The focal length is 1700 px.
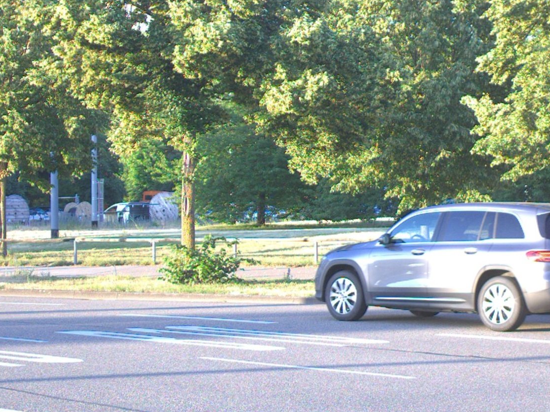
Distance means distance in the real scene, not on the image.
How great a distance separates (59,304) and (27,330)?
6.55 m

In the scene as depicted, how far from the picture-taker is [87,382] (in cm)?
1487

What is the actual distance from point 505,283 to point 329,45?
446 inches

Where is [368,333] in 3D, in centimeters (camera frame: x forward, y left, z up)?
(2118, -117, -159)

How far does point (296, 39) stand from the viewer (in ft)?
107

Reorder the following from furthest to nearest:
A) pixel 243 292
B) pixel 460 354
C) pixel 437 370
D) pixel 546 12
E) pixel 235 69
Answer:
pixel 235 69, pixel 243 292, pixel 546 12, pixel 460 354, pixel 437 370

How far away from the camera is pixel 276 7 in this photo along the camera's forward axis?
32.3 metres

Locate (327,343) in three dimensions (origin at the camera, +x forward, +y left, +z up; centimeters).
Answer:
(1955, -61, -158)

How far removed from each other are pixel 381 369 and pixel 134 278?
2012 centimetres

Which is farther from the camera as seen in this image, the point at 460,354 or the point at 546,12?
the point at 546,12

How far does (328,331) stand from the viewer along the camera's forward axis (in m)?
21.6

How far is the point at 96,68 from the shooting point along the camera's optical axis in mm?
34531

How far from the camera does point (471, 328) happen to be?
2228 centimetres

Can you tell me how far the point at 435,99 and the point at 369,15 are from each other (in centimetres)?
271

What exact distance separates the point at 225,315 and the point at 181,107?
31.1ft

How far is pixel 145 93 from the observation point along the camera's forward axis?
3451 centimetres

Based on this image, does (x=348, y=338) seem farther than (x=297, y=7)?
No

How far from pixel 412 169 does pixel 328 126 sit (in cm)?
560

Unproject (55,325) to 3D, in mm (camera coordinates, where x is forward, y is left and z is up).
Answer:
(22917, 2945, -1594)

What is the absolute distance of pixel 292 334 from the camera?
21.3 m

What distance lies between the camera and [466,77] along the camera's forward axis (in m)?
38.0

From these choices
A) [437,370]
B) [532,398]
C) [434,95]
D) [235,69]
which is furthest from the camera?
[434,95]

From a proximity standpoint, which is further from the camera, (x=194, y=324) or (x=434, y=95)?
(x=434, y=95)
